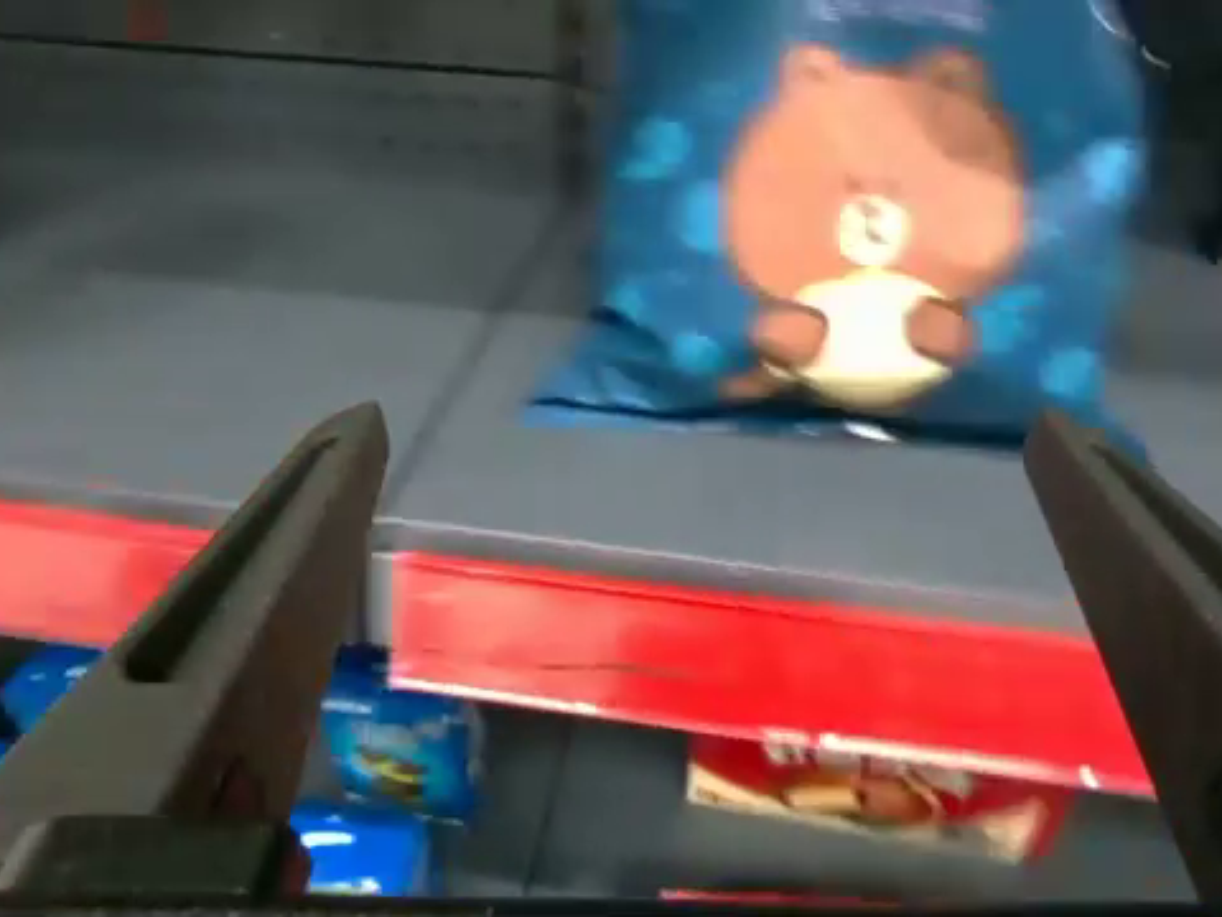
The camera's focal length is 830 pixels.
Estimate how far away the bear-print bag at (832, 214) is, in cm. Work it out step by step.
Actual size ≈ 17.0 cm
Edge pixels: (601, 209), (1123, 222)
Size in the image = √((1123 − 601)² + (222 − 209)²) = 522 px
Distance from the camera = focal length × actual size / size in the image = 830 × 17.0 / 522 = 27.0 cm
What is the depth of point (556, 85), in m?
0.459
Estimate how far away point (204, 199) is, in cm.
44.9
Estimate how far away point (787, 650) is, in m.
0.242
